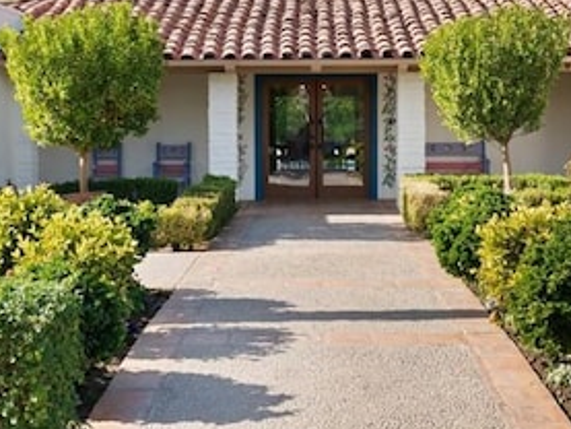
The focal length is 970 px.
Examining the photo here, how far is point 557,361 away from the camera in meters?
7.35

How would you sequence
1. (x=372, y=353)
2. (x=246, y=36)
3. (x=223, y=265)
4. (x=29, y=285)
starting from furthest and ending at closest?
(x=246, y=36) > (x=223, y=265) > (x=372, y=353) > (x=29, y=285)

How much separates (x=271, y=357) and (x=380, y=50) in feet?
35.3

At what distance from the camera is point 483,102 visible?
12.6 meters

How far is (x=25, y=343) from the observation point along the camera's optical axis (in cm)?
522

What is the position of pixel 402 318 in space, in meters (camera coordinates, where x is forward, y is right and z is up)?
(9.17, 1.10, -0.97)

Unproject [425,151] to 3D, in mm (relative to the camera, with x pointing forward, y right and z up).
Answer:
(18993, 2754, 1237)

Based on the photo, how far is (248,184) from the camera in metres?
19.5

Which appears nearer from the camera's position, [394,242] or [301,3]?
[394,242]

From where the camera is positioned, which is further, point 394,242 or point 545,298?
point 394,242

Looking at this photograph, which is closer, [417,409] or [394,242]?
[417,409]

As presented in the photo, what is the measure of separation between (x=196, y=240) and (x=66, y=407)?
8.05 meters

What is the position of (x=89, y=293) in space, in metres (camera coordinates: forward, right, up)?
(7.10, -1.40, -0.57)

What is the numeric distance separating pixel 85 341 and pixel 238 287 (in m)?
3.83

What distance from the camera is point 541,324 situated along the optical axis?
6.47 m

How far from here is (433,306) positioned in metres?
9.65

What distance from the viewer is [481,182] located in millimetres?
14749

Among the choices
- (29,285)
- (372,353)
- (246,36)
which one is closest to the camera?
(29,285)

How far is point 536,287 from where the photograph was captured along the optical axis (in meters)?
6.46

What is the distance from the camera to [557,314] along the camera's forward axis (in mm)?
6393

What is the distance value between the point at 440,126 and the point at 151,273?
9.07 m

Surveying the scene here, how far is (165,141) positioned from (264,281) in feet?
30.1

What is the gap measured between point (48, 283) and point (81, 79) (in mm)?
7401
